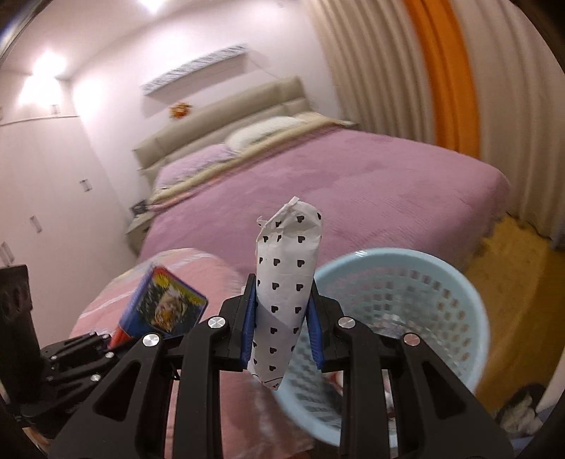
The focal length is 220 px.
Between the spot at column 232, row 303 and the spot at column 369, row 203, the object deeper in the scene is the spot at column 369, row 203.
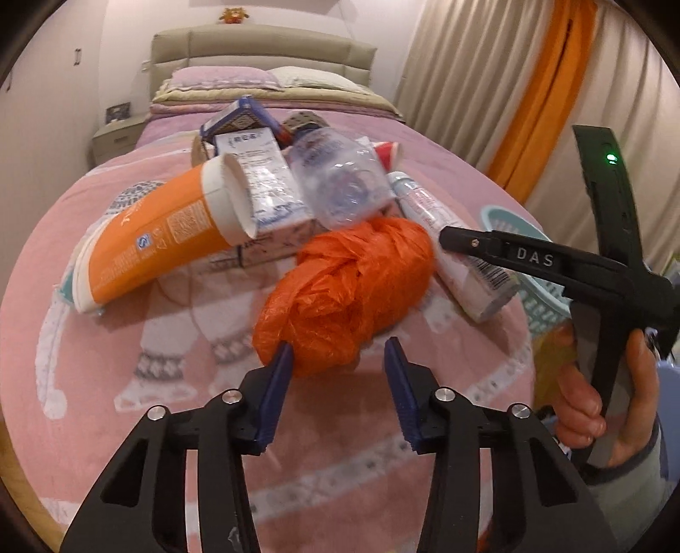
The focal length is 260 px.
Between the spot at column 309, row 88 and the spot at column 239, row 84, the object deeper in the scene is the spot at column 309, row 88.
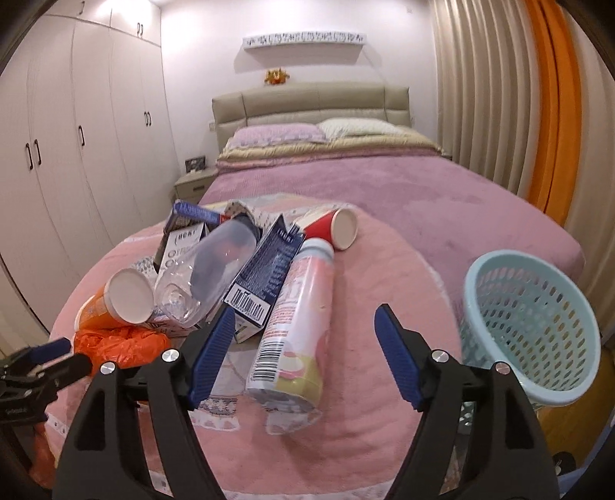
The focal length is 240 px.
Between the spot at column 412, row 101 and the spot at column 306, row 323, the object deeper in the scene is the spot at column 412, row 101.
